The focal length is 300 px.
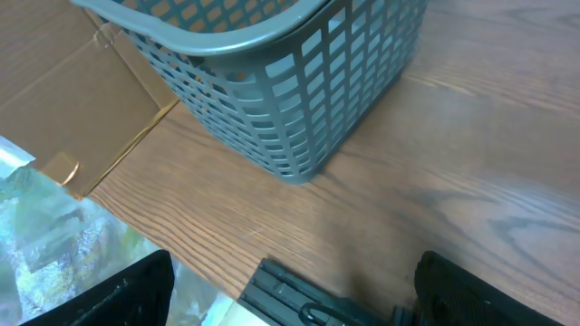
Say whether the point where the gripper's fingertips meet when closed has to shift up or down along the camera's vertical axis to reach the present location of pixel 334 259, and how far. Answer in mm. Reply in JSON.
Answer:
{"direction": "down", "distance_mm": 89}

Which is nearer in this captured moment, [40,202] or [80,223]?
[40,202]

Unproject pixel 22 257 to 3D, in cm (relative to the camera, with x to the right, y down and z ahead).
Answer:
(-44.1, 15.4, 47.7)

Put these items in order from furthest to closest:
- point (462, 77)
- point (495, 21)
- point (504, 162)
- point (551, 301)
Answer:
point (495, 21)
point (462, 77)
point (504, 162)
point (551, 301)

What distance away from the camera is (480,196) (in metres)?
0.382

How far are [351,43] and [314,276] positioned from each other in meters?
0.272

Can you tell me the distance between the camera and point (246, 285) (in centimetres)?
37.8

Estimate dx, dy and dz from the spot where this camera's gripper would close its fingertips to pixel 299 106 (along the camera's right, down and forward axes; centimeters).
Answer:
(0.8, -8.7, 18.3)

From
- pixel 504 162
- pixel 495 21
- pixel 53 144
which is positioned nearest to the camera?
pixel 504 162

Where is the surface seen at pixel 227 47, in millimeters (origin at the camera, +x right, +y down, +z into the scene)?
(-41, -73, 184)

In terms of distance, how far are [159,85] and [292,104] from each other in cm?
39.3

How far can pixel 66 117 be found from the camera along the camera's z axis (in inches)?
17.76

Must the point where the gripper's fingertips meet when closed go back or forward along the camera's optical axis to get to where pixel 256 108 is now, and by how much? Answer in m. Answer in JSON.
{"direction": "forward", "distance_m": 0.171}

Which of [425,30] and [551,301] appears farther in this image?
[425,30]

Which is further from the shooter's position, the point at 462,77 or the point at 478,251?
the point at 462,77

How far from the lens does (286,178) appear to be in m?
0.417

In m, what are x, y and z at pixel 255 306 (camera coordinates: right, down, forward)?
(-0.043, 0.168, 0.344)

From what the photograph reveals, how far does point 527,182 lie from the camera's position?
0.379 meters

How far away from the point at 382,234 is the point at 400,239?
2.2 cm

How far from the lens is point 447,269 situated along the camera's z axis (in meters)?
0.077

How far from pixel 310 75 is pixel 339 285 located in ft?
0.820

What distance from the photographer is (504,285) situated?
322mm

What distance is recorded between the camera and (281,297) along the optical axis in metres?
0.342

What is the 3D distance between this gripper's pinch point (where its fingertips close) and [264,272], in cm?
29.1

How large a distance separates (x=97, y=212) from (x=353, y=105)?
504 mm

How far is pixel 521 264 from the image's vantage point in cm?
33.0

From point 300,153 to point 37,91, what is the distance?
38.4 cm
